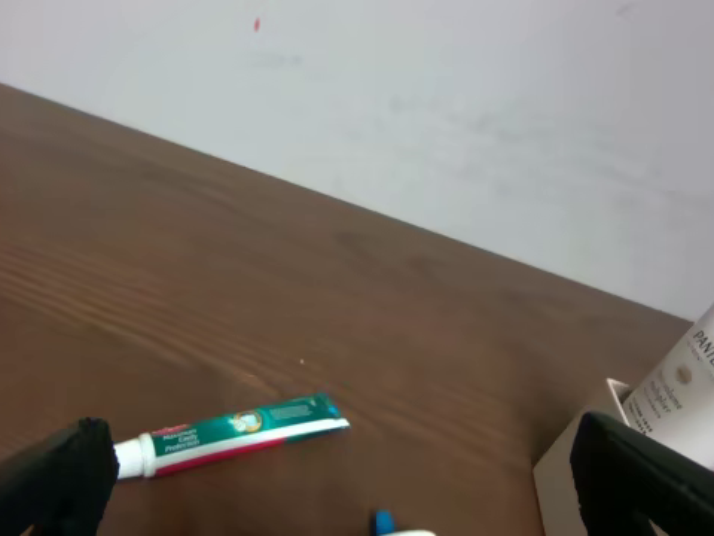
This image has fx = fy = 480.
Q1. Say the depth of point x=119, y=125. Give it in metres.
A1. 0.593 metres.

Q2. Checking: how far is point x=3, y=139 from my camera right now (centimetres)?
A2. 48.1 centimetres.

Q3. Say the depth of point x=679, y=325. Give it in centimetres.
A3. 62.5 centimetres.

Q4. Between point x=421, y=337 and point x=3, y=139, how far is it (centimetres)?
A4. 47.0 centimetres.

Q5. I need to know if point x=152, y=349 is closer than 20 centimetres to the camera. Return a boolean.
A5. False

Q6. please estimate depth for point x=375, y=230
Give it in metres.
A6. 0.574 metres.

